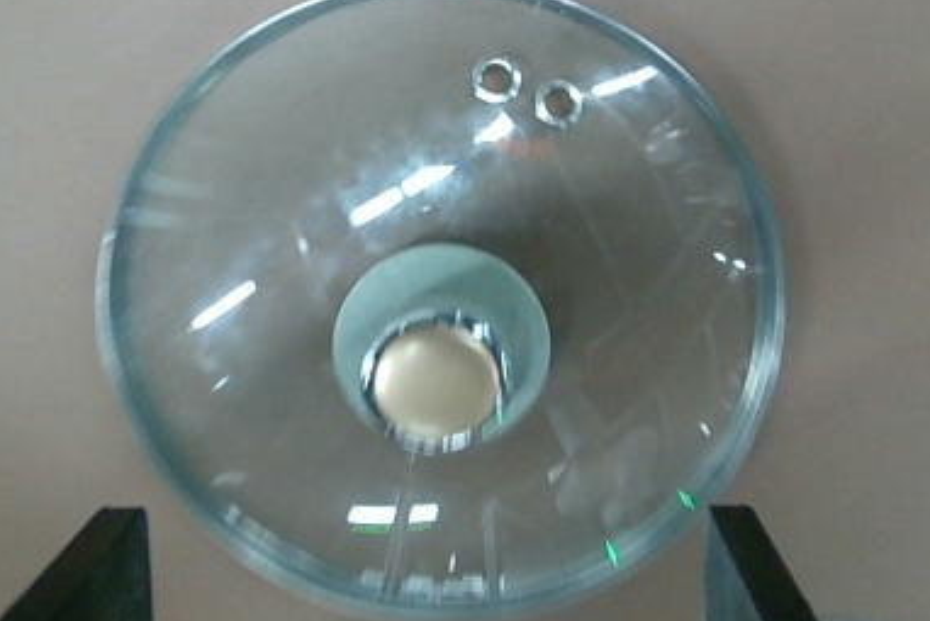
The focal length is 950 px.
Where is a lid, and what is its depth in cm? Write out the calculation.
Pixel: (264, 308)
Edge pixels: (177, 490), (714, 103)
Size in pixels = sqrt((714 - 177)**2 + (490 - 103)**2) = 662 px
True size ~ 23.8 cm
Distance = focal length * true size / size in pixels = 950 * 23.8 / 662 = 34.2 cm
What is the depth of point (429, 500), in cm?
34.9
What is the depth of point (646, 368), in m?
0.338
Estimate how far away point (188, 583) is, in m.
0.357
